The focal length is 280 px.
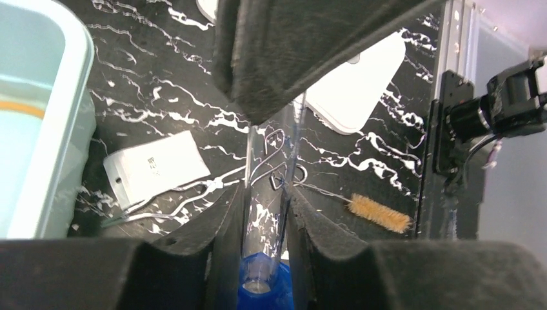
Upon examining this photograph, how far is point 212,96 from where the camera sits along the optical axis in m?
0.345

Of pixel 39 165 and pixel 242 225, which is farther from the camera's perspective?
pixel 39 165

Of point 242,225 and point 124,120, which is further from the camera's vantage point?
point 124,120

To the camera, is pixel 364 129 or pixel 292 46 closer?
pixel 292 46

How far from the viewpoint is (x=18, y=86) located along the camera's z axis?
0.805ft

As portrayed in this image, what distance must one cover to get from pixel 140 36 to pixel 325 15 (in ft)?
1.068

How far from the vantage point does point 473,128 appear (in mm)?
430

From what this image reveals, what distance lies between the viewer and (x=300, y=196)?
0.125 metres

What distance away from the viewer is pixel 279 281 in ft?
0.438

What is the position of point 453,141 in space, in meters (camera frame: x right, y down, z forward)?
(0.309, -0.028, 0.461)

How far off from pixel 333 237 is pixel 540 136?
724 mm

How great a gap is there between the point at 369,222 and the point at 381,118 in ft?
0.527

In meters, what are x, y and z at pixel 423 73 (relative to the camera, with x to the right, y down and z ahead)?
(0.271, -0.147, 0.484)

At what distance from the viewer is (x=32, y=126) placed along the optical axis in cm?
27.2

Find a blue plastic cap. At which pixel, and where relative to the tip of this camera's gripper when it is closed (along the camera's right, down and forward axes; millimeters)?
(261, 291), offset (-1, 44, -21)

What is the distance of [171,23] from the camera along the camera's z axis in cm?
34.7

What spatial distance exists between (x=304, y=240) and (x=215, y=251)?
2.5 cm

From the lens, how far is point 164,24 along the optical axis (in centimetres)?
34.3
